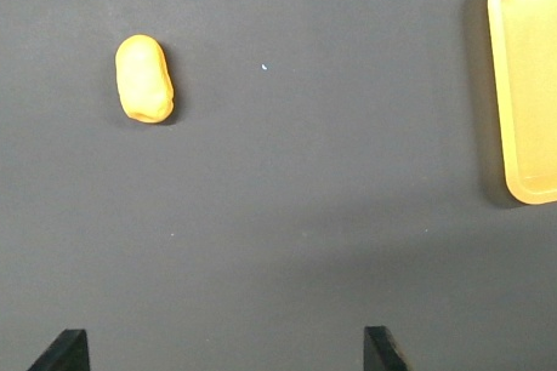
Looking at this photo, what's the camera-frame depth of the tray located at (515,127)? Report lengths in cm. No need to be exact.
54 cm
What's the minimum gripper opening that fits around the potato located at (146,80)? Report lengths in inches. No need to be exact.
2 in
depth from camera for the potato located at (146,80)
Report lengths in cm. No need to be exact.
49 cm
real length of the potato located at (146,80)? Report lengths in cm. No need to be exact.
9 cm
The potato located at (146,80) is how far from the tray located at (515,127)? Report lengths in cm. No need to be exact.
42 cm
